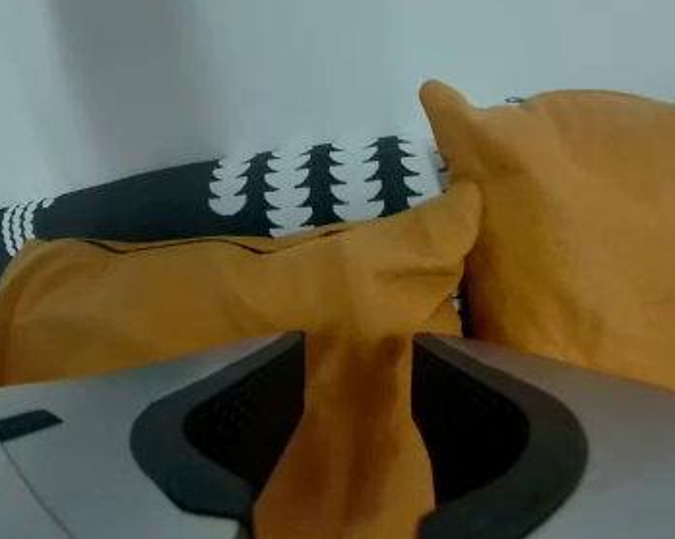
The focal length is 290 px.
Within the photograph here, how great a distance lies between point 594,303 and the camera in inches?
4.33

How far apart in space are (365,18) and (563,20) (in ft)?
0.557

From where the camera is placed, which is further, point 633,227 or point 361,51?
point 361,51

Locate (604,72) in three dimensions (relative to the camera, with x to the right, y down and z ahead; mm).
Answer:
(241, -161, 160)

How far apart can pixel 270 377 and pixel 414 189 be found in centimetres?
19.2

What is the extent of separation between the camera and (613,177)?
4.23 inches

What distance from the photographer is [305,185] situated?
0.254 meters

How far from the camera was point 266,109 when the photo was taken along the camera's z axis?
24.2 centimetres

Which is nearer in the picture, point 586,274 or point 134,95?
point 586,274

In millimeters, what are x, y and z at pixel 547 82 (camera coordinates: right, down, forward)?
(184, -153, 180)

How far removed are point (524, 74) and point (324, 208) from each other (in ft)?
0.702

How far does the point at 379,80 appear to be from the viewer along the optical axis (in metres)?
0.209

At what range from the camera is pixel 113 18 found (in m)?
0.184

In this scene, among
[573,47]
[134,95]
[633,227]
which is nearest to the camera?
[633,227]

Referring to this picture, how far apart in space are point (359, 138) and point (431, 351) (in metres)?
0.215

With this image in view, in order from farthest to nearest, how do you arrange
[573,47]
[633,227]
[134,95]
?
[134,95]
[573,47]
[633,227]

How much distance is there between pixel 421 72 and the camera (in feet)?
0.649

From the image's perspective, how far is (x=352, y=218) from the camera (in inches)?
9.87

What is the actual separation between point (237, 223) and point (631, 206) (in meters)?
0.302

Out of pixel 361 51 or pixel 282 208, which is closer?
pixel 361 51

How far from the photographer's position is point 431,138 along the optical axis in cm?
22.8

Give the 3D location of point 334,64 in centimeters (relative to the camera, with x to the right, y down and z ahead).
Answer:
(-0.5, -16.9, 20.5)

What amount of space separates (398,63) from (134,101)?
28.0 centimetres
